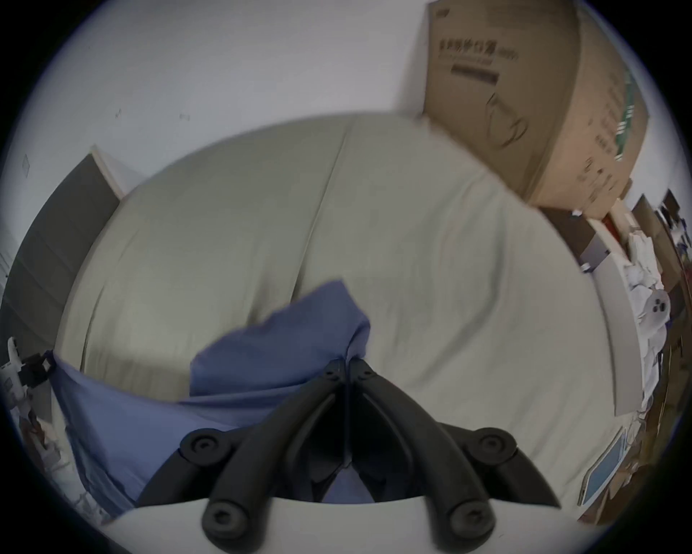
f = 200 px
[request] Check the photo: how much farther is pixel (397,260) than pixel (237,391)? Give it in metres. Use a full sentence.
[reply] Along the optical axis, pixel (397,260) lies beyond pixel (237,391) by 0.071 metres.
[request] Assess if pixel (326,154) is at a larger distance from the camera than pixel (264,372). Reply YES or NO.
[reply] YES.
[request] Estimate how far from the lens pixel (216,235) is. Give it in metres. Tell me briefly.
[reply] Pixel (216,235) lies at roughly 0.257 metres from the camera.
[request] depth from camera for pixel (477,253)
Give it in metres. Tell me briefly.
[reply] Pixel (477,253) is at a depth of 0.218 metres.
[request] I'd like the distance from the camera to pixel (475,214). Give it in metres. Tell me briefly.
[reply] From the lens, pixel (475,214) is about 0.255 metres away.
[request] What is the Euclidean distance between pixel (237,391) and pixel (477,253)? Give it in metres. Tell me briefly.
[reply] The straight-line distance between pixel (237,391) and pixel (477,253) is 0.296 metres.
